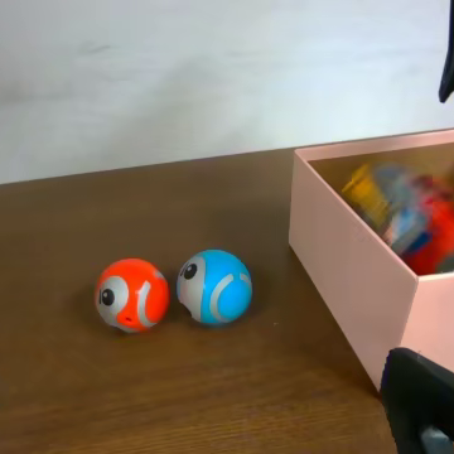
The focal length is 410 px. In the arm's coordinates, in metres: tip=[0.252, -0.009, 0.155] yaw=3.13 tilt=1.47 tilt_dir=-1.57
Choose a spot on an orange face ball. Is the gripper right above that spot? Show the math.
Orange face ball: pixel (133, 284)
Going straight down, the gripper lands: below the picture
Offset right in the picture ≈ -0.052 m
Offset up in the picture ≈ 0.174 m
Picture right, in the arm's axes = (cos(yaw), sin(yaw)) = (cos(3.13), sin(3.13)) = (-1.000, 0.012)
Picture up, in the arm's axes = (-sin(yaw), cos(yaw)) = (-0.012, -1.000)
Move = offset right × picture right + offset up × picture up = -0.052 × (-1.000, 0.012) + 0.174 × (-0.012, -1.000) = (0.050, -0.175) m
Goal = tip + move = (0.252, -0.009) + (0.050, -0.175) = (0.302, -0.184) m
Distance to move = √(0.050² + (-0.175)²) = 0.182 m
Lined up (within 0.02 m)? 0.182 ≥ 0.02, so no
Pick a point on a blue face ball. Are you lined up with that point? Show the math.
Blue face ball: pixel (213, 281)
Going straight down, the gripper lands: below the picture
Offset right in the picture ≈ 0.008 m
Offset up in the picture ≈ 0.173 m
Picture right, in the arm's axes = (cos(yaw), sin(yaw)) = (cos(3.13), sin(3.13)) = (-1.000, 0.012)
Picture up, in the arm's axes = (-sin(yaw), cos(yaw)) = (-0.012, -1.000)
Move = offset right × picture right + offset up × picture up = 0.008 × (-1.000, 0.012) + 0.173 × (-0.012, -1.000) = (-0.010, -0.173) m
Goal = tip + move = (0.252, -0.009) + (-0.010, -0.173) = (0.242, -0.182) m
Distance to move = √((-0.010)² + (-0.173)²) = 0.173 m
Lined up (within 0.02 m)? 0.173 ≥ 0.02, so no
